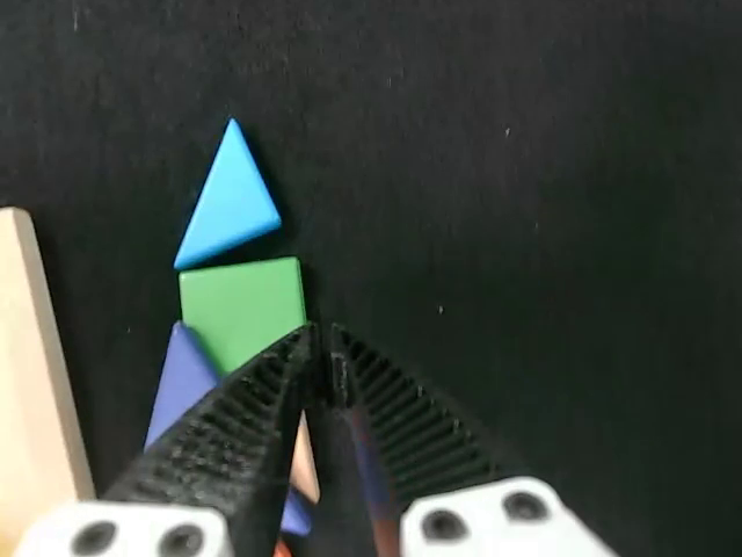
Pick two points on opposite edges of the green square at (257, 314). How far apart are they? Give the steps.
Actual size ≈ 3.6 cm
Endpoints: (186, 324), (305, 308)
Size in the image = sqrt((305 - 186)^2 + (324 - 308)^2) = 120 px
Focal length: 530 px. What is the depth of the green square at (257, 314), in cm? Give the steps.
Distance from the camera = focal length * actual size / size in the image = 530 * 3.6 / 120 = 15.9 cm
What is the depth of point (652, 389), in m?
0.160
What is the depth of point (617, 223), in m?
0.165
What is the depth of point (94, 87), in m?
0.174
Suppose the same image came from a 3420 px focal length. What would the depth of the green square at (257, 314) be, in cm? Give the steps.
Distance from the camera = focal length * actual size / size in the image = 3420 * 3.6 / 120 = 102.6 cm
